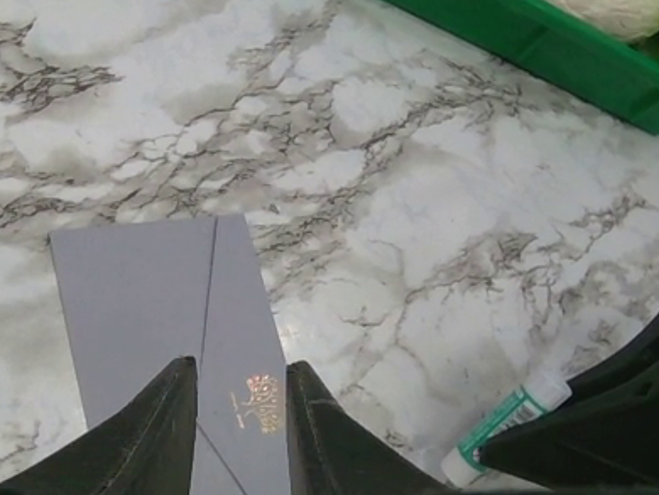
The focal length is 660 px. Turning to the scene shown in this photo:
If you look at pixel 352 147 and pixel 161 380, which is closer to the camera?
pixel 161 380

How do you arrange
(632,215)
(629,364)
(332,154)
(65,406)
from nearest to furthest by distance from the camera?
(65,406) → (629,364) → (332,154) → (632,215)

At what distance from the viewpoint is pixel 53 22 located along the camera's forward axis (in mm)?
379

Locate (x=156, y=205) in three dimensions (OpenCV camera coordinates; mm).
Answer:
(-96, -23, 362)

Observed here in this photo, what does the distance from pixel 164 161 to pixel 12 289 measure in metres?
0.115

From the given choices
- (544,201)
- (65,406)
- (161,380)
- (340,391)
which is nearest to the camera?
(161,380)

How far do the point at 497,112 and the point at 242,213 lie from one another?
0.249 meters

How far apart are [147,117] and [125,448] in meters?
0.321

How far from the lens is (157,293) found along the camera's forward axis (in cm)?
34.1

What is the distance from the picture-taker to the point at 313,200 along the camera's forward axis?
16.37 inches

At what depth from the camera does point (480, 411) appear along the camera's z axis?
0.410 m

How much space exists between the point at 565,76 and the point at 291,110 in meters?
0.259

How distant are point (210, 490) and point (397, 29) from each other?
0.368 metres

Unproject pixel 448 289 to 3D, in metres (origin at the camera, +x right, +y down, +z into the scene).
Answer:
(0.076, 0.028, 0.438)

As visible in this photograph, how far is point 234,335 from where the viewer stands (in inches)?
13.81

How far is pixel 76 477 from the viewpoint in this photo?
0.257 feet

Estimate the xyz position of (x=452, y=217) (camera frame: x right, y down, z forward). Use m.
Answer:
(0.083, -0.020, 0.466)

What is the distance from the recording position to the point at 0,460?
0.899ft

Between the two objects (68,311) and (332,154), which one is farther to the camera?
(332,154)

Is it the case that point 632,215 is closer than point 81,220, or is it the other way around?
point 81,220

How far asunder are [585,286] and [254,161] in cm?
26.4

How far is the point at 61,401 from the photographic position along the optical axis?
0.973ft

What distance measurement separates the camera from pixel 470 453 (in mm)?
333
